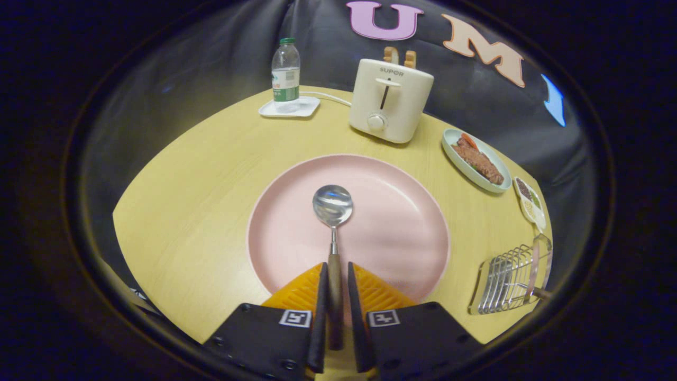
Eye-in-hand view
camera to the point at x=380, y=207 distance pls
approx. 20.7 centimetres
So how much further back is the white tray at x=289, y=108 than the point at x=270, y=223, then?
approx. 17.7 centimetres
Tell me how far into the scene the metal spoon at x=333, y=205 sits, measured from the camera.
approx. 19.1 centimetres
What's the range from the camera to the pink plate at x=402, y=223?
approx. 19.6 centimetres
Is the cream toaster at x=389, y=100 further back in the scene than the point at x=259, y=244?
yep
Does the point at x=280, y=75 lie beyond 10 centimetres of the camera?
yep
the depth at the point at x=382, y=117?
approx. 25.9 centimetres
